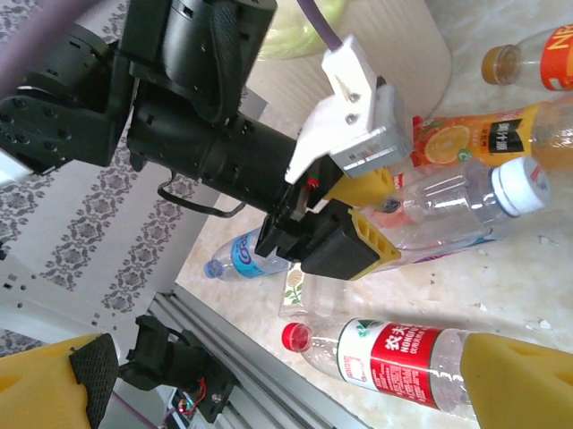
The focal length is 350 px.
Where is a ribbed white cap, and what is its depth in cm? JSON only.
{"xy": [520, 182], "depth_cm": 19.4}
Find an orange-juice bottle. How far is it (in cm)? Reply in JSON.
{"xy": [538, 130], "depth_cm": 28.9}
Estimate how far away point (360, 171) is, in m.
0.204
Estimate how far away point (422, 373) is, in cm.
26.5
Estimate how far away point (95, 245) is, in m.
0.747
